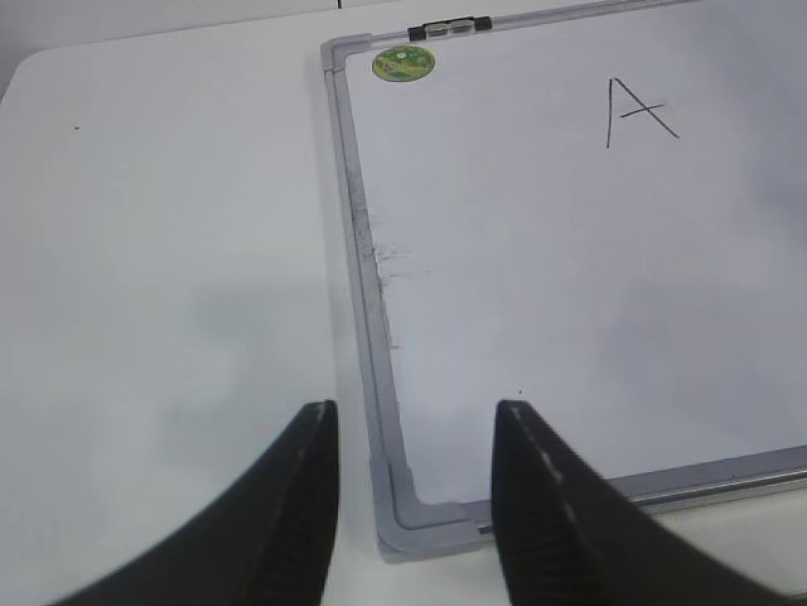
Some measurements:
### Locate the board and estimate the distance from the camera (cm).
x=367, y=253, 42 cm

